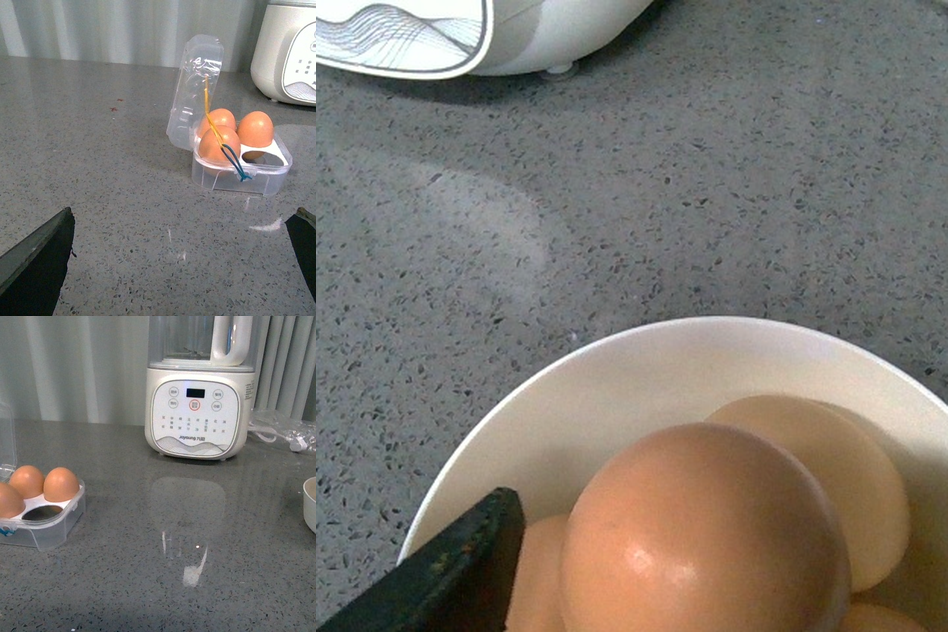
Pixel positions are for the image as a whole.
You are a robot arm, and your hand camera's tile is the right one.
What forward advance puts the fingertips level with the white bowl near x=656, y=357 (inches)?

The along-axis distance from the fingertips to the white bowl near x=656, y=357 works out to 1.8 inches.

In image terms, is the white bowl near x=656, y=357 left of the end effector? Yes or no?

Yes.

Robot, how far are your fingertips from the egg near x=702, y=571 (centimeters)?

The distance separating the egg near x=702, y=571 from the fingertips is 2.8 centimeters.

